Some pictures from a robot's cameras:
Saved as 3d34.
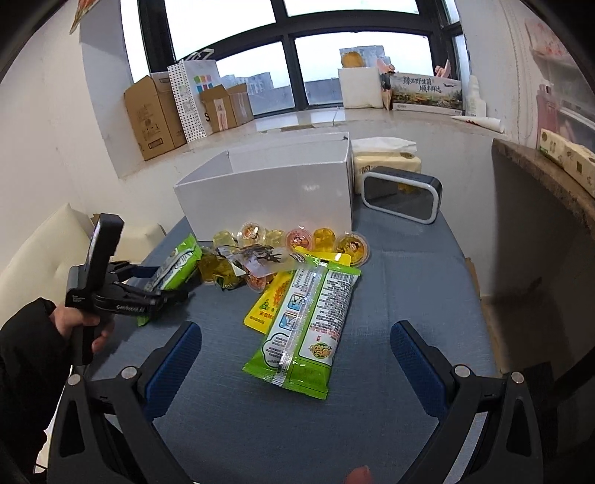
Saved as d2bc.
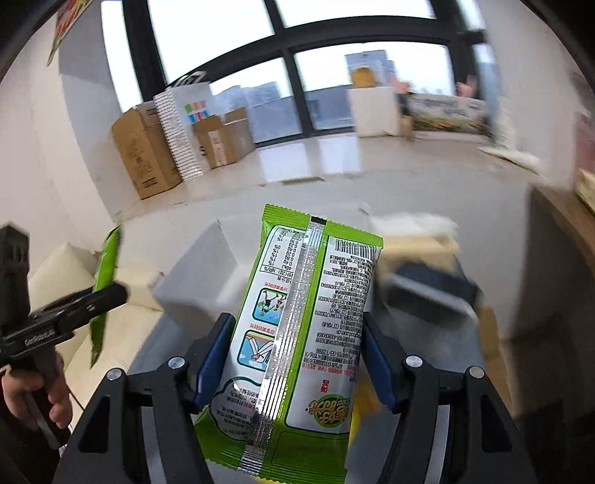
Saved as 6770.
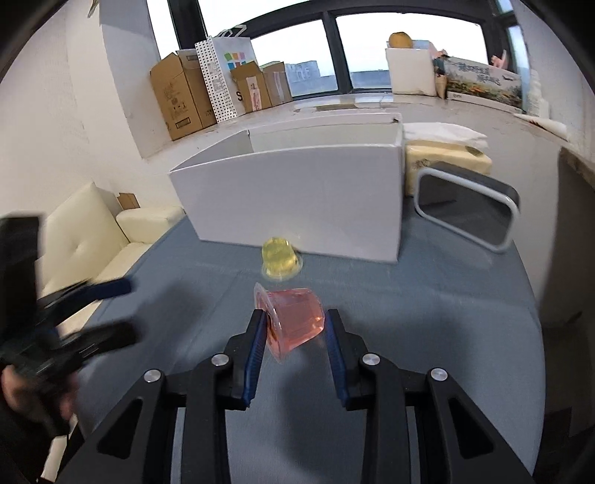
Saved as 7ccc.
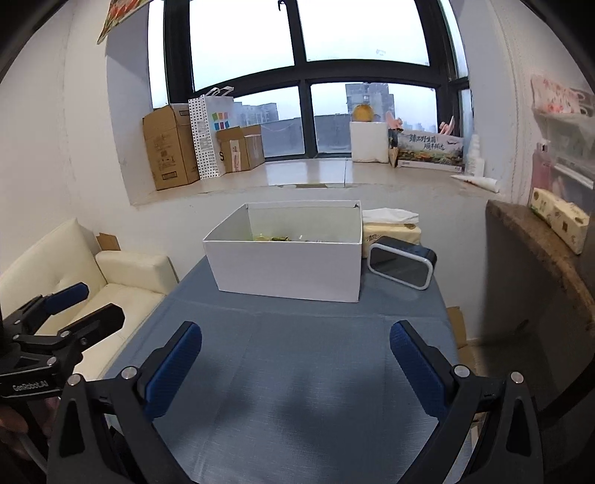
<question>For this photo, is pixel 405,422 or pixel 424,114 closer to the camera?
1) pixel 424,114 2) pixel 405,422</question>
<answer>2)</answer>
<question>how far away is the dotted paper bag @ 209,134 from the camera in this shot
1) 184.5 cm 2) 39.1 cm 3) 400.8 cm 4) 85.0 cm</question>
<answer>4)</answer>
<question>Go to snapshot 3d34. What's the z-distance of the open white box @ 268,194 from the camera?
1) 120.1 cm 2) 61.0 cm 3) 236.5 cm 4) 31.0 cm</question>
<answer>4)</answer>
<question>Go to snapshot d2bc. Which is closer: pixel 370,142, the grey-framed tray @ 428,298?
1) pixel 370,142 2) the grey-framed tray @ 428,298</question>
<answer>2)</answer>
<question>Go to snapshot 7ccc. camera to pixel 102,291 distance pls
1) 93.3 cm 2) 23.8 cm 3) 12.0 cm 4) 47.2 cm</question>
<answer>1)</answer>
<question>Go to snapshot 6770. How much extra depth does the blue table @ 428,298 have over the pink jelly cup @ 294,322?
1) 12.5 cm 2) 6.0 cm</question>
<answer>2)</answer>
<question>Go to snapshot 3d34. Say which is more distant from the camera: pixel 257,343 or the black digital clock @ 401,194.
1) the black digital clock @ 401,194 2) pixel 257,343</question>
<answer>1)</answer>
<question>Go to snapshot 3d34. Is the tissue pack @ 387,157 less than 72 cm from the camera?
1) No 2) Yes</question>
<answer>2)</answer>
